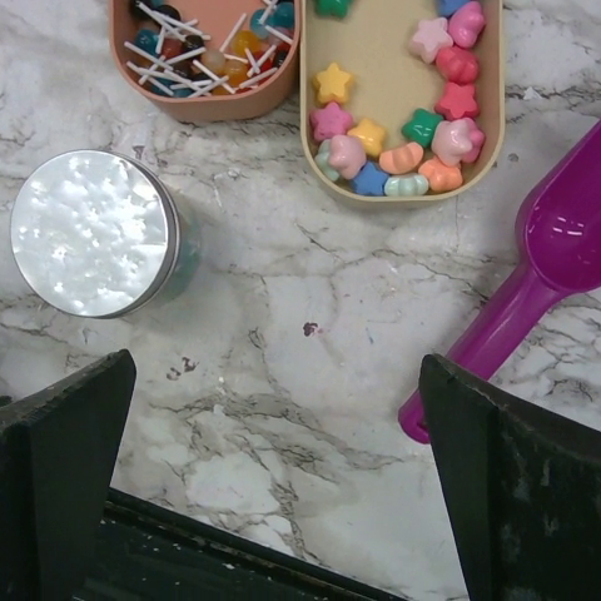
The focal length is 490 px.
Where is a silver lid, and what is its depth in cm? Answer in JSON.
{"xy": [93, 218], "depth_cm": 24.0}
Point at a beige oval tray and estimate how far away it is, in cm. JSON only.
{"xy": [396, 84], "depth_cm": 28.3}
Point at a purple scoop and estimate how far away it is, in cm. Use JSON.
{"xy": [587, 218], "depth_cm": 26.1}
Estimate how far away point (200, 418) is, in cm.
30.9
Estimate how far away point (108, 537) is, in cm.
31.8
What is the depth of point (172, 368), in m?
0.309
